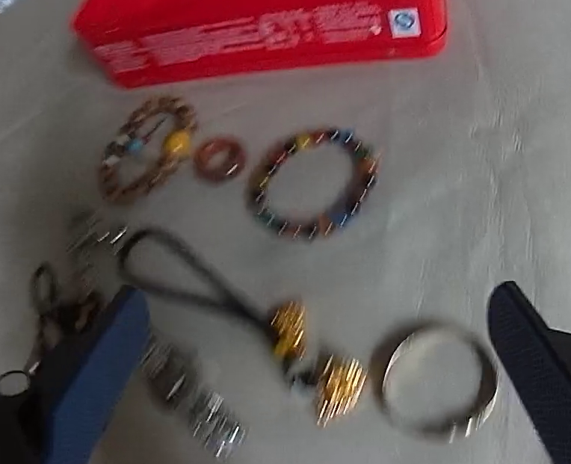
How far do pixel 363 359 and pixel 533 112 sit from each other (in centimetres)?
15.3

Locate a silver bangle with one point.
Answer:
(438,388)

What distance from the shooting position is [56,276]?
27.7 cm

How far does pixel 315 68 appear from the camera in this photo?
0.272m

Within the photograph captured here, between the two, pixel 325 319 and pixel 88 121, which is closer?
pixel 325 319

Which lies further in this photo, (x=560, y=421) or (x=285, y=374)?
(x=285, y=374)

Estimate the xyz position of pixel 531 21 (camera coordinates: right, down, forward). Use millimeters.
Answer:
(153, -126, 233)

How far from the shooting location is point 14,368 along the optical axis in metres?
0.260

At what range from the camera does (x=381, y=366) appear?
193 mm

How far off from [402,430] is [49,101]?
1.227ft

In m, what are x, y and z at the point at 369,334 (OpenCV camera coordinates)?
(0.037, 0.047, 0.201)

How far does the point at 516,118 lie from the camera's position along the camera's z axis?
0.214 metres

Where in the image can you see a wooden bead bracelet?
[146,160]

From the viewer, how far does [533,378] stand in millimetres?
84

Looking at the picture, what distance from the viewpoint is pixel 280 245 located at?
0.232m

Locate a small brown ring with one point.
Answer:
(219,161)

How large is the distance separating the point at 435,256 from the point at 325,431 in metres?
0.094

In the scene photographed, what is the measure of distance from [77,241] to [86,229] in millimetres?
11

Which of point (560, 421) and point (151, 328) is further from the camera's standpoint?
point (151, 328)

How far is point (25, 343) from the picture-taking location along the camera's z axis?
26.4 cm

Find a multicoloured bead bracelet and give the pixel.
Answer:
(315, 191)
